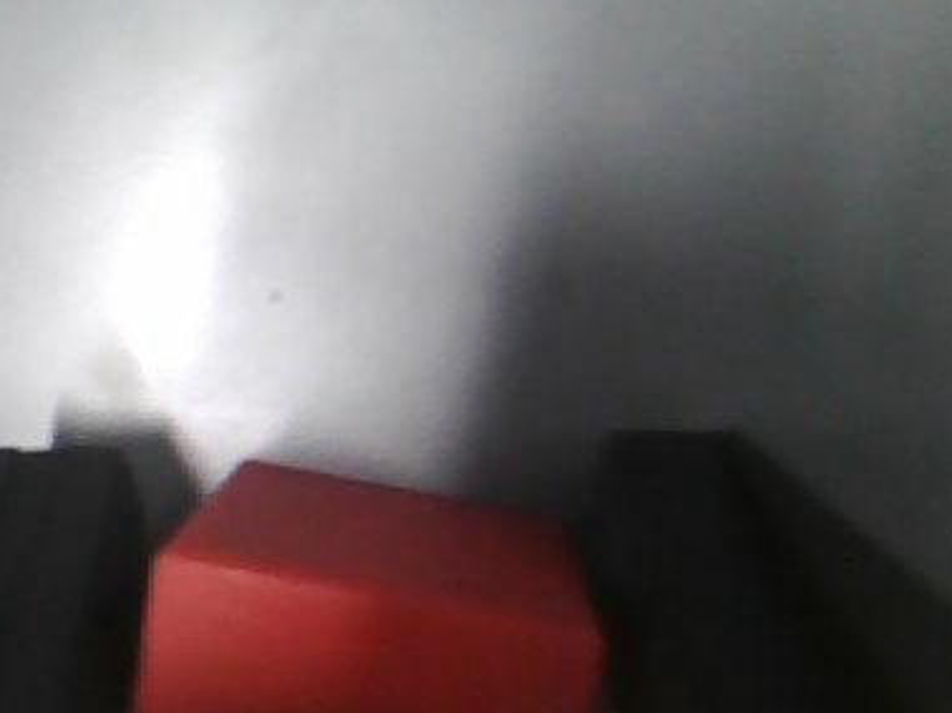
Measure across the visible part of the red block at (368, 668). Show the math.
Physical size ≈ 3.4 cm
Edges: (145, 644), (596, 693)
Size in the image = √((596 - 145)² + (693 - 644)²) = 454 px
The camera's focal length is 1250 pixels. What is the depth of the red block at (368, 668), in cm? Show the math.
Depth = focal length · physical size / size in the image = 1250 · 3.4 / 454 = 9.4 cm
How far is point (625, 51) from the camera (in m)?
0.127
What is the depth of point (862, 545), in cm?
9.3
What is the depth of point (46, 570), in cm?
9.4
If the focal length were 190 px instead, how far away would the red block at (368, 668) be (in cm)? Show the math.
Depth = focal length · physical size / size in the image = 190 · 3.4 / 454 = 1.4 cm
